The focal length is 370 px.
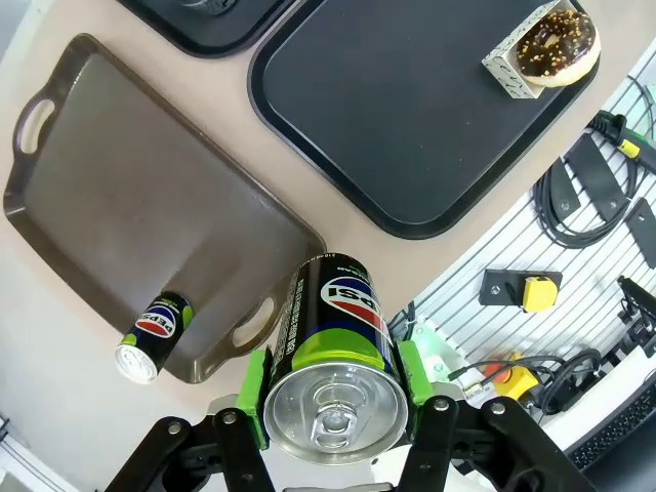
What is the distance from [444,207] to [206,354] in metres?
0.350

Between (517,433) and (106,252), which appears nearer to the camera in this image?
(517,433)

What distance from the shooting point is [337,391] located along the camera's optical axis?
4.34 inches

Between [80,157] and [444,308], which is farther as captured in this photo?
[444,308]

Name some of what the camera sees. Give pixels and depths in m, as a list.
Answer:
- glossy brown handled tray [124, 174]: 0.377 m
- white paper box [509, 76]: 0.291 m

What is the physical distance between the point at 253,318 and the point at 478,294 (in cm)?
36.9

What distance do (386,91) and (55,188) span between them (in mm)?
419

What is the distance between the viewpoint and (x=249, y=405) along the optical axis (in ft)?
0.347

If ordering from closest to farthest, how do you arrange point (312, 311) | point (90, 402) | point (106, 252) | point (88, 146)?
1. point (312, 311)
2. point (88, 146)
3. point (106, 252)
4. point (90, 402)

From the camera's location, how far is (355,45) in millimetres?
321

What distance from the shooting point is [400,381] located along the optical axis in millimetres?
115

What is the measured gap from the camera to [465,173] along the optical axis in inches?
14.35

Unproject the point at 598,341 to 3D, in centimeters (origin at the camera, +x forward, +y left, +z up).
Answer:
(61.9, -56.9, -19.2)

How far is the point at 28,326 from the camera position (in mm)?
486

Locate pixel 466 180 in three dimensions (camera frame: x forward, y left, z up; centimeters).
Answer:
(36.7, -14.6, 7.3)

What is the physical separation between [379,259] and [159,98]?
0.298 m

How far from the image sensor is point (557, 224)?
0.518 m

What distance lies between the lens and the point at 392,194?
37.6cm
